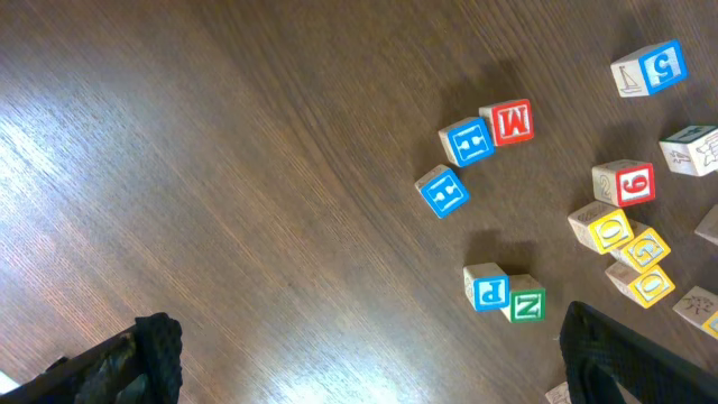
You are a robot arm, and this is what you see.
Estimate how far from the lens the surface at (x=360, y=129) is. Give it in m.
0.308 m.
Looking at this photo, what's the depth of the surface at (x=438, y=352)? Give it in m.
0.358 m.
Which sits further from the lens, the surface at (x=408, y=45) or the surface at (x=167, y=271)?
The surface at (x=167, y=271).
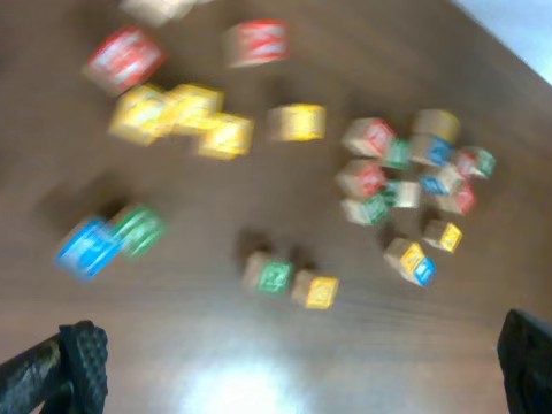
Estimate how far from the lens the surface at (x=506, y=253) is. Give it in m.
0.619 m.
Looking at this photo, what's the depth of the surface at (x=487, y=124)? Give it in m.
0.532 m.
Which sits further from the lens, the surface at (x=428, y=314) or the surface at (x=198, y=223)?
The surface at (x=428, y=314).
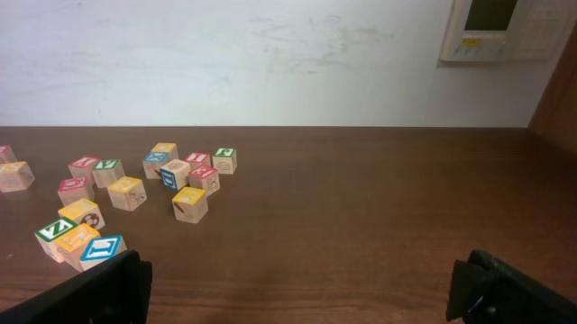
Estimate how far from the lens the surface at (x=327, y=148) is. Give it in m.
0.540 m.
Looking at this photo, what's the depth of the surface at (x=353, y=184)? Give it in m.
0.441 m.
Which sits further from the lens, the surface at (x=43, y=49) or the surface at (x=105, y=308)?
The surface at (x=43, y=49).
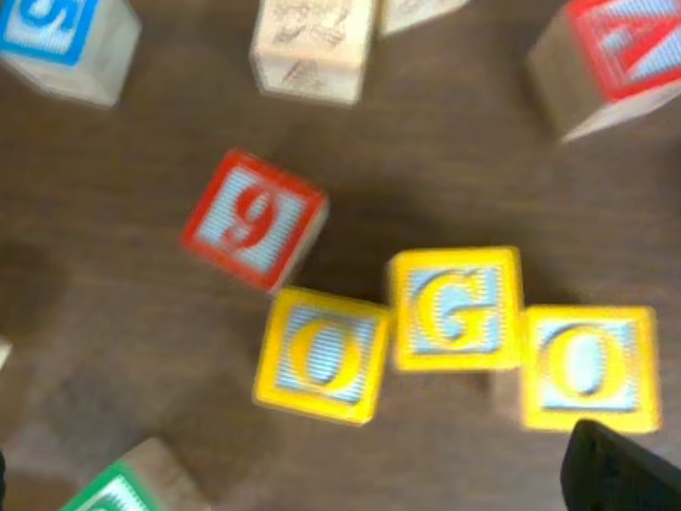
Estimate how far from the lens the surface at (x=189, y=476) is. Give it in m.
0.168 m.
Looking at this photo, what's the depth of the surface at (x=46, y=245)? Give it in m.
0.178 m.
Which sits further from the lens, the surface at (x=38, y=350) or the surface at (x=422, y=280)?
The surface at (x=38, y=350).
